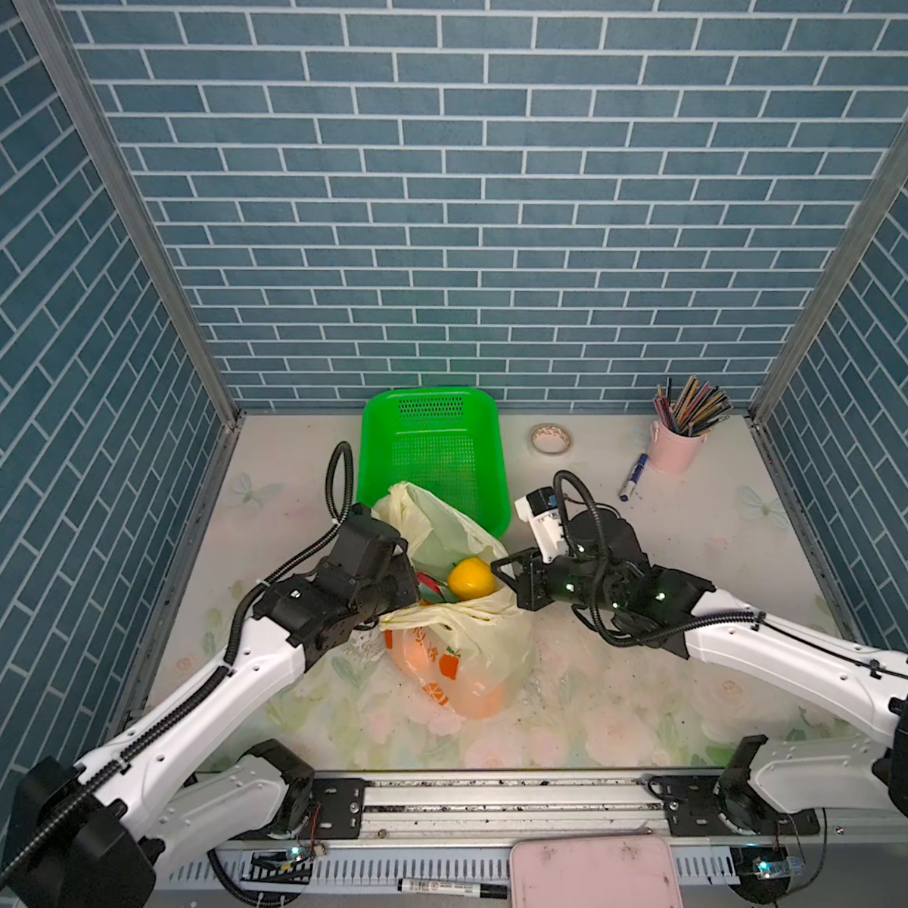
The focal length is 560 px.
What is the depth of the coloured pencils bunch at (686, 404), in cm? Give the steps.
Edge pixels: (664, 427), (709, 382)
Actual span ≈ 12.0 cm
Apparent span = √((709 - 664)² + (427 - 382)²) = 64 px
Depth = focal length · actual span / apparent span = 560 · 12.0 / 64 = 105.0 cm
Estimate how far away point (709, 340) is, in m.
1.129
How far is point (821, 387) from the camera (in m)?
1.068
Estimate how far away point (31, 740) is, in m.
0.694
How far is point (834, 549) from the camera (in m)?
1.031
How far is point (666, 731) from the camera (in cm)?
82.5
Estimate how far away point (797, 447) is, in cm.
114.9
